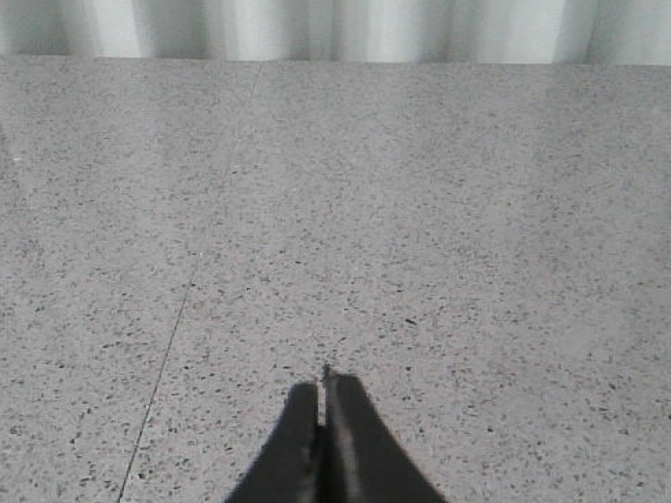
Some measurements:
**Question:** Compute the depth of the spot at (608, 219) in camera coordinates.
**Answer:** About 17 inches

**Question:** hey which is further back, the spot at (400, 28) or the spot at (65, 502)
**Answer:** The spot at (400, 28)

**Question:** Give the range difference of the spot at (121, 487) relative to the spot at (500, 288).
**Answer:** About -4 inches

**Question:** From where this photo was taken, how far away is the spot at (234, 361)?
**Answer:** About 13 inches

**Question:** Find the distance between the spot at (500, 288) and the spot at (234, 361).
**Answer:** About 6 inches

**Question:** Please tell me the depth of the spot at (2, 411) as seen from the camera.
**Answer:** About 12 inches

